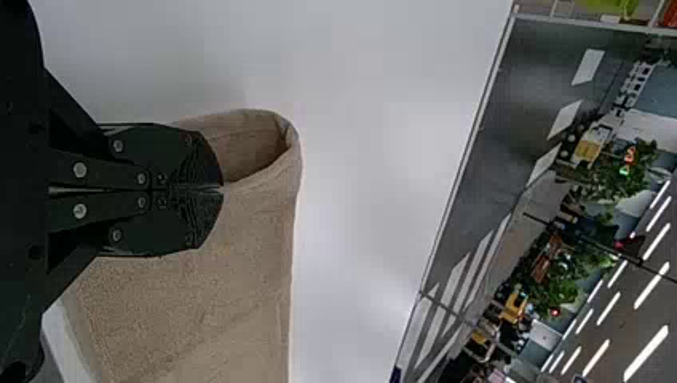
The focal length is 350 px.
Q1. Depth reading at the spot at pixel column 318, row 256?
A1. 0.43 metres.

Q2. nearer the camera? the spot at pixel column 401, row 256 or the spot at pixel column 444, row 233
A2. The spot at pixel column 401, row 256.

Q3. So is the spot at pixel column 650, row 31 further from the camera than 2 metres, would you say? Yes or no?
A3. No.

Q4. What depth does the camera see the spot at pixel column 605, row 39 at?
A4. 6.00 metres.

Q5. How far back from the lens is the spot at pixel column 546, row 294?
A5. 9.80 metres.

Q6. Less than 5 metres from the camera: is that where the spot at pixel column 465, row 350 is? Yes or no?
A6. No.

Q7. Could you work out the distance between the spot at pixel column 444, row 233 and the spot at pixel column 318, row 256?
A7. 3.62 metres.

